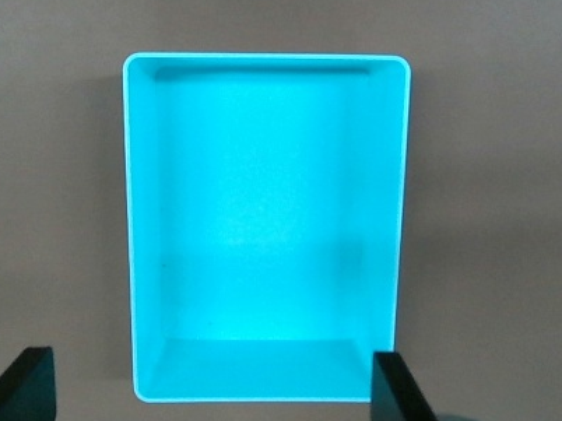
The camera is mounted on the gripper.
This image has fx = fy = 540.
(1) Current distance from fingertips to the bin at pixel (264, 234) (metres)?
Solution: 0.404
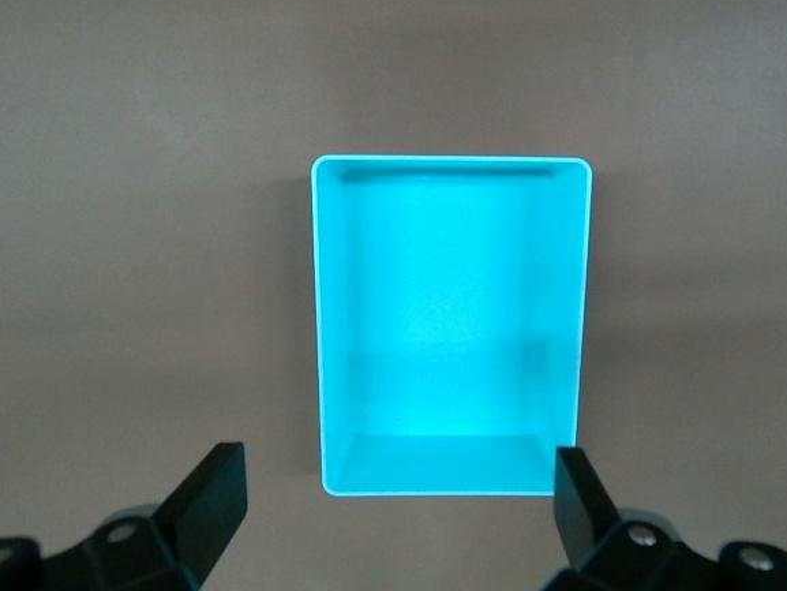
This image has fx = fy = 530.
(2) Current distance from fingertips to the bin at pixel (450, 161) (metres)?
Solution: 0.363
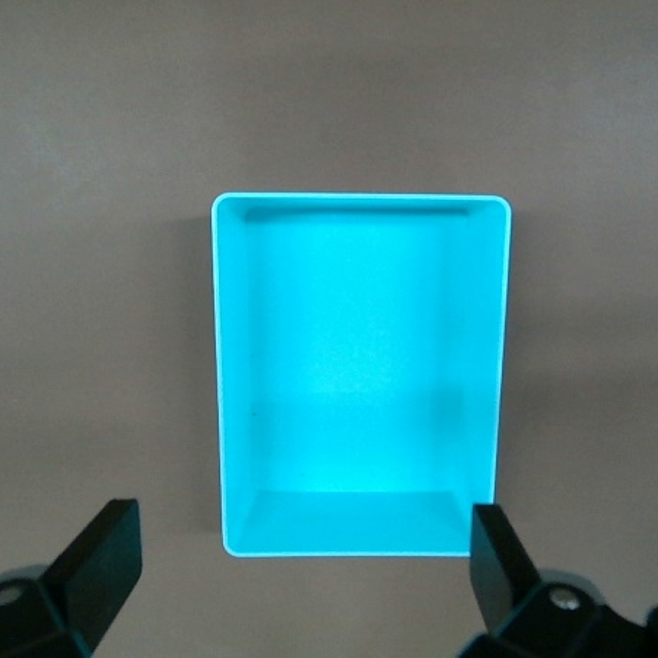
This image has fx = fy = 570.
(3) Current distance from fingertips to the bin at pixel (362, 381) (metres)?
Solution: 0.405
